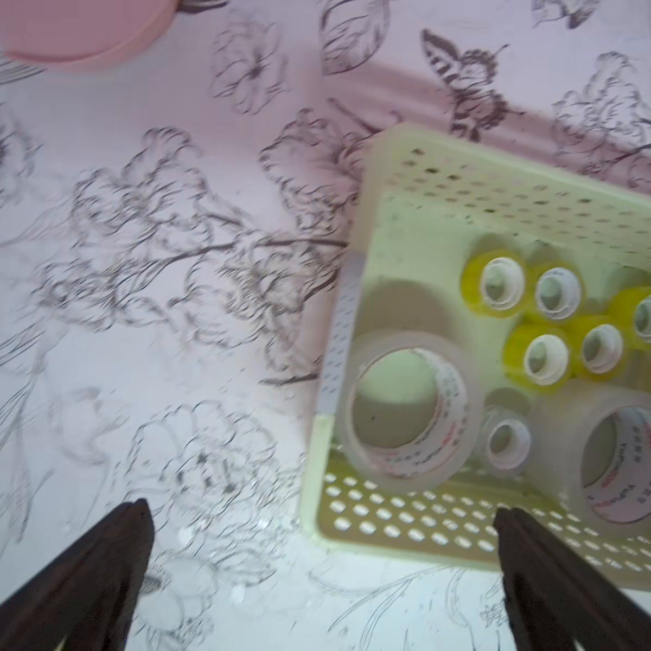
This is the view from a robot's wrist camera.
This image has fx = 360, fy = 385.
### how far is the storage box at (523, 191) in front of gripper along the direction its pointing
15.9 cm

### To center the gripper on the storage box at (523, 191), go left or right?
right

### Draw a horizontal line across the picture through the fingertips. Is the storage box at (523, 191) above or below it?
above

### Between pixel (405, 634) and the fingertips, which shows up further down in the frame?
pixel (405, 634)

